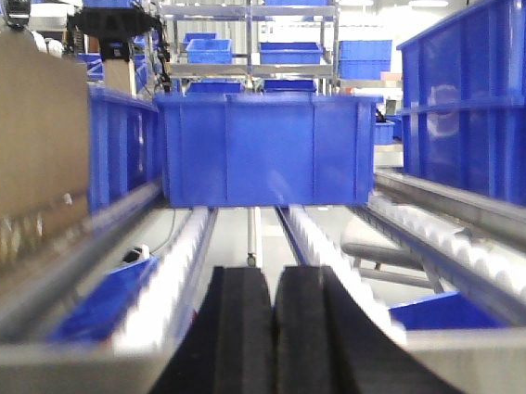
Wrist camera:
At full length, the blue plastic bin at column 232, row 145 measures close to 13 in.
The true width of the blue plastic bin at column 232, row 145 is 7 in.
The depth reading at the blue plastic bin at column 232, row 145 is 28 in.
